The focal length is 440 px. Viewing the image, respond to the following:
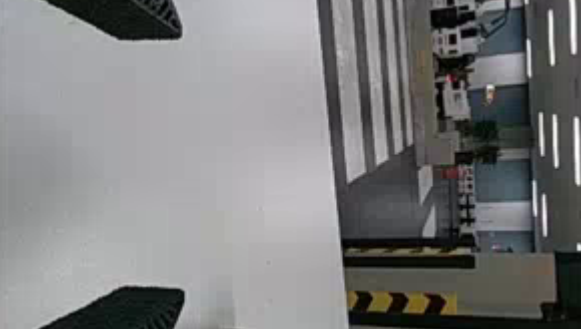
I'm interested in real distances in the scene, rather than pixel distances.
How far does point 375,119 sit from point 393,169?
3.112 ft

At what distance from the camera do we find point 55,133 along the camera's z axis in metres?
0.233

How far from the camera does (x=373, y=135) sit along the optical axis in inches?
155.57

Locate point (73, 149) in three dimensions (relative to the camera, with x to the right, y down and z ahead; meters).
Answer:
(-0.113, -0.008, 0.242)

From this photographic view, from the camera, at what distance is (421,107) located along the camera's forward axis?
6636 mm

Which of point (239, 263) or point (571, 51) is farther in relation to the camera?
point (571, 51)

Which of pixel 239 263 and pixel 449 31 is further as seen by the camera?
pixel 449 31

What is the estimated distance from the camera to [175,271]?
0.306 m

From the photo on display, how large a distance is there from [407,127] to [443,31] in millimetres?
3653

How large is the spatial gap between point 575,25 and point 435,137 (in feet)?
10.298

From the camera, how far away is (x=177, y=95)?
318 mm

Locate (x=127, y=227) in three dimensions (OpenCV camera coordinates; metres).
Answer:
(-0.096, 0.037, 0.271)

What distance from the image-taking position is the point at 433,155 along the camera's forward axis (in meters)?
6.396

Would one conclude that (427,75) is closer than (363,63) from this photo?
No

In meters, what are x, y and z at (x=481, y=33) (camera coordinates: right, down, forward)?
(4.235, -2.916, 9.160)

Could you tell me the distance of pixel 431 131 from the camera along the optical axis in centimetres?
703.9

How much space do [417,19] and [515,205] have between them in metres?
8.864

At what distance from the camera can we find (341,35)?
124.76 inches

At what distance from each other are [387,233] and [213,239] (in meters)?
4.184

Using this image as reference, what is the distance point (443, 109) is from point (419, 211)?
10.233ft

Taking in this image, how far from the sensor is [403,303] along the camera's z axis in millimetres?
2203

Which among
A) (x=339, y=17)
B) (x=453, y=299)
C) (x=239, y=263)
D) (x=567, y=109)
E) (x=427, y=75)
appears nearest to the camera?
(x=239, y=263)

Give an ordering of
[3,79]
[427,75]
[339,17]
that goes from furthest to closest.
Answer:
[427,75] → [339,17] → [3,79]
